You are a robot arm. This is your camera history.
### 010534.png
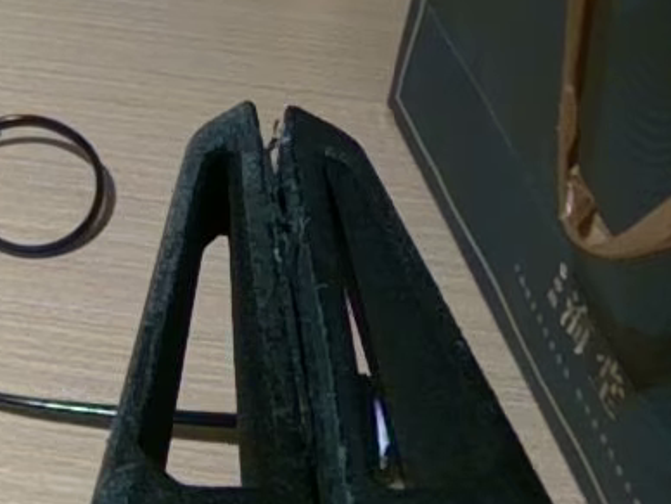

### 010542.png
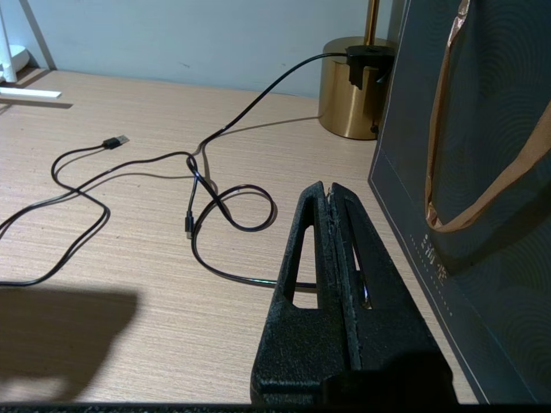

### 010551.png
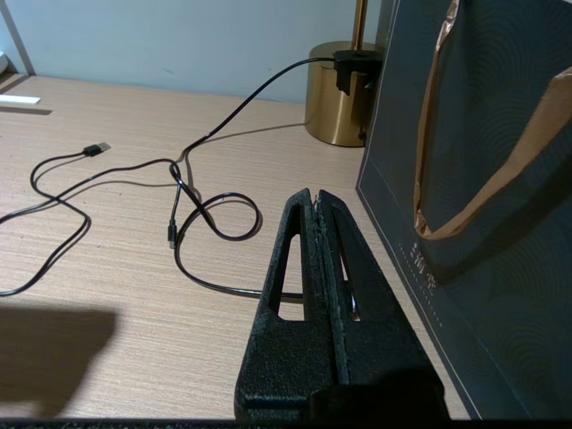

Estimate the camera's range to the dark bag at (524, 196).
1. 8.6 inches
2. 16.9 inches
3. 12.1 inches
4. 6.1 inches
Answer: 1. 8.6 inches
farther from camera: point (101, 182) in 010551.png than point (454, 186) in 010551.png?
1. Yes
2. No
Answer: 1. Yes
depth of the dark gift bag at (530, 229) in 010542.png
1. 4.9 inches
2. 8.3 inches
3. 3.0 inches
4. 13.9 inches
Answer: 2. 8.3 inches
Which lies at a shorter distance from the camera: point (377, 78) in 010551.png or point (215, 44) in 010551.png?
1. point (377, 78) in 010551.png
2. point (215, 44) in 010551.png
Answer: 1. point (377, 78) in 010551.png
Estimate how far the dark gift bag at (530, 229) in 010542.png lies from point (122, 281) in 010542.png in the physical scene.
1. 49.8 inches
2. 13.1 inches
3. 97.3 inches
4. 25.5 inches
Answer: 2. 13.1 inches
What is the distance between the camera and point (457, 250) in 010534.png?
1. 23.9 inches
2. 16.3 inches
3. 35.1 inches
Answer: 2. 16.3 inches
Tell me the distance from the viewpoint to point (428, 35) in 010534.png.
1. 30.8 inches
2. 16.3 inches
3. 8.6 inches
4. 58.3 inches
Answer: 2. 16.3 inches
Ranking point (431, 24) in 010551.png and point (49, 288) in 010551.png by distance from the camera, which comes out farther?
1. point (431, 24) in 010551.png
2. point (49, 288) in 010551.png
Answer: 2. point (49, 288) in 010551.png
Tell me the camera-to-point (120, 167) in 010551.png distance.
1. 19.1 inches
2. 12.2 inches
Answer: 1. 19.1 inches
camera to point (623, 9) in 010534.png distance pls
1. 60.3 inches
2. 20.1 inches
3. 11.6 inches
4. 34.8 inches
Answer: 3. 11.6 inches
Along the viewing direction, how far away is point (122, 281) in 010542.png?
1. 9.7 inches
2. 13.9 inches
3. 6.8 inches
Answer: 2. 13.9 inches
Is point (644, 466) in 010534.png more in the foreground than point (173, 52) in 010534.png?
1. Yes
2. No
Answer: 1. Yes
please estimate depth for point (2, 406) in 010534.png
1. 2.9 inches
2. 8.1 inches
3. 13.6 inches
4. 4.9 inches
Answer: 3. 13.6 inches
